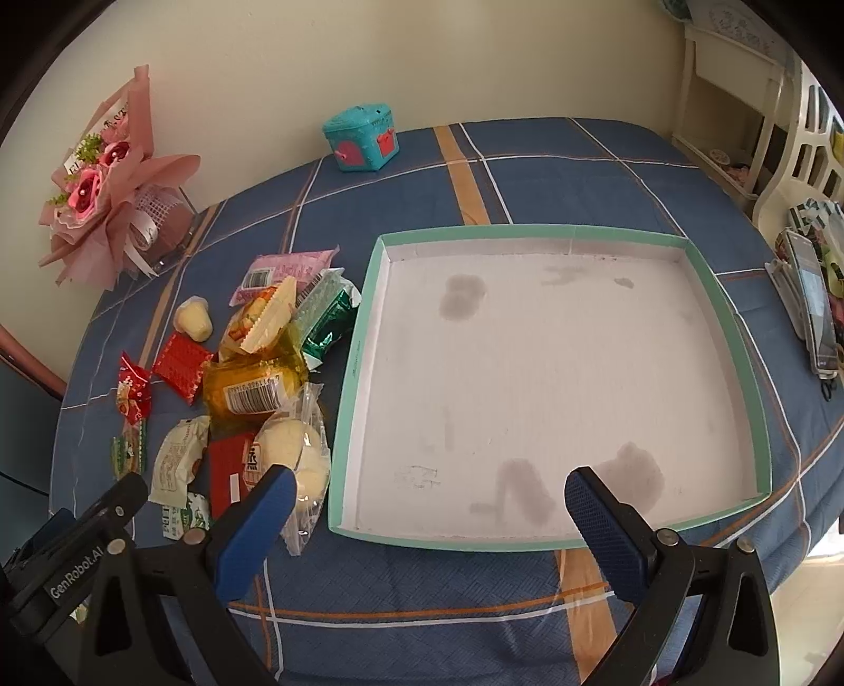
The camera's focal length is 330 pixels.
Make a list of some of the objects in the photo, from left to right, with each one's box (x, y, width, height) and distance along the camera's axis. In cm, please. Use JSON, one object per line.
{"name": "white snack packet", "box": [148, 415, 62, 93], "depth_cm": 20.9}
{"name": "red snack packet", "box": [152, 331, 63, 74], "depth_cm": 27.2}
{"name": "green snack packet", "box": [162, 492, 50, 48], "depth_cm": 17.8}
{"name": "wrapped white bun", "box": [173, 296, 40, 46], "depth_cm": 27.3}
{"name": "yellow snack package", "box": [203, 328, 105, 105], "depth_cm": 19.8}
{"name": "red snack packet", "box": [207, 432, 48, 88], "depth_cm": 19.7}
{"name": "yellow snack package", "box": [218, 286, 58, 76], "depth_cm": 20.4}
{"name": "pink snack packet", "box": [229, 246, 111, 60], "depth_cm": 26.6}
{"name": "yellow snack package", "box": [240, 276, 56, 78], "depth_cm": 21.7}
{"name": "white snack packet", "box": [243, 383, 88, 173], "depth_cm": 16.7}
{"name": "wrapped white bun", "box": [255, 418, 68, 55], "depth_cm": 16.4}
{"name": "green snack packet", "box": [290, 268, 71, 102], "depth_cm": 21.6}
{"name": "teal box", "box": [322, 103, 77, 69], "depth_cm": 32.9}
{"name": "shallow white box", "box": [329, 225, 442, 326], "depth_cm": 21.9}

